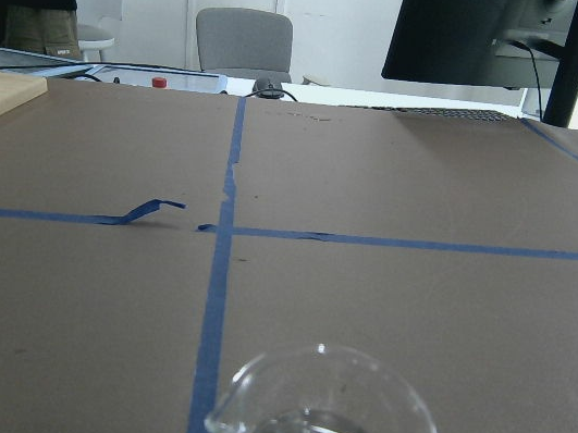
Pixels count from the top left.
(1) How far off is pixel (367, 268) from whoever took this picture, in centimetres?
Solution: 30.9 cm.
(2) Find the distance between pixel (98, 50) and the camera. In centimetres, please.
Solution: 219.5 cm.
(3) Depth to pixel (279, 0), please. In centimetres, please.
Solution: 239.0 cm.
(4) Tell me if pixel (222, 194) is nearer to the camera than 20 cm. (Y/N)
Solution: N.
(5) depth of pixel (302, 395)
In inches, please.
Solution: 8.1 in.
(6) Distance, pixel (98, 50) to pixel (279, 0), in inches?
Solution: 34.5 in.
